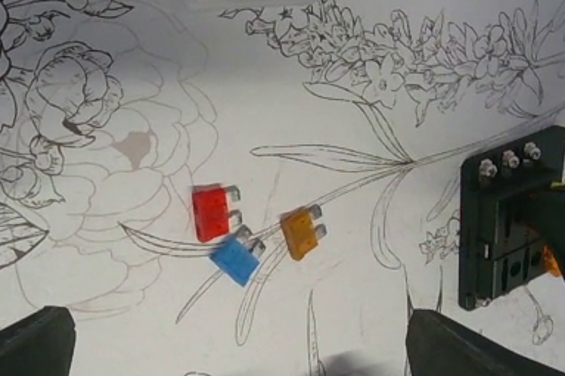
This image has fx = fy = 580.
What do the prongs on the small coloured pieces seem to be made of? The prongs seem to be made of shiny metal.
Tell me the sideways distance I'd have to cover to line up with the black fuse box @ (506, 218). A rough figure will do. right: 13 centimetres
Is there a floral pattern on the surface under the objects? Yes, there is.
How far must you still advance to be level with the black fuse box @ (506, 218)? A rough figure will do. 10 centimetres
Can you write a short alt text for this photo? Three small coloured blade fuses and a black device lie on a white surface with a floral line drawing.
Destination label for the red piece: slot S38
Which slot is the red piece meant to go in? Slot S38
